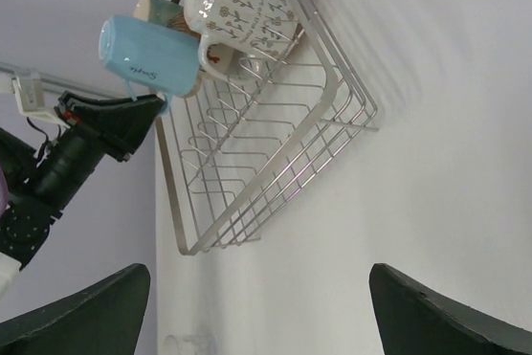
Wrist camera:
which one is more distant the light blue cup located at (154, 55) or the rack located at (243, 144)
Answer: rack
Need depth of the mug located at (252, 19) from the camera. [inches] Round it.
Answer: 17
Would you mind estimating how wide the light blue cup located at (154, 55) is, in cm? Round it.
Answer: 7
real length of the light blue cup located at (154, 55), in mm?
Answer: 120
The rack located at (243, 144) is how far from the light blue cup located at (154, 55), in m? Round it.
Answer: 0.19
